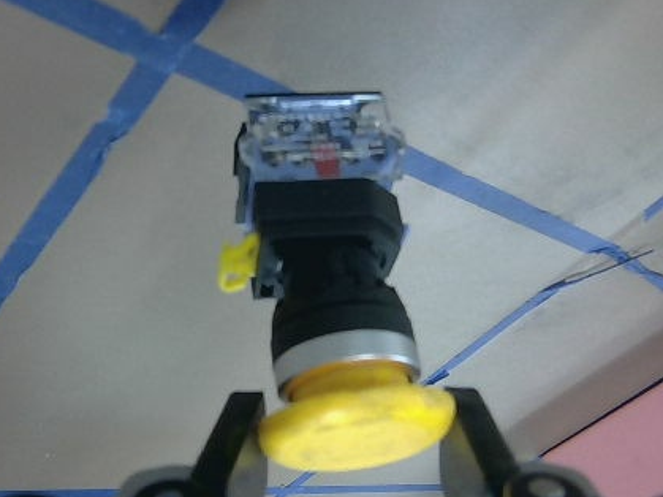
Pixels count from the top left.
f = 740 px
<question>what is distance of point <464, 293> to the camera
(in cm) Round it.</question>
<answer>I'd estimate 34 centimeters.</answer>
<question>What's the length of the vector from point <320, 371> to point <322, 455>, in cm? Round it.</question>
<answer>approx 2 centimeters</answer>
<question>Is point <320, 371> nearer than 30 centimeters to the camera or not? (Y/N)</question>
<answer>Y</answer>
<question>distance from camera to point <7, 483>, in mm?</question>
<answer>That's 324 millimeters.</answer>
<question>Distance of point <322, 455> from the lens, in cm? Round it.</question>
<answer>Somewhere near 14 centimeters.</answer>
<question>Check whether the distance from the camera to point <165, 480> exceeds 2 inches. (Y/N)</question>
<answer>Y</answer>
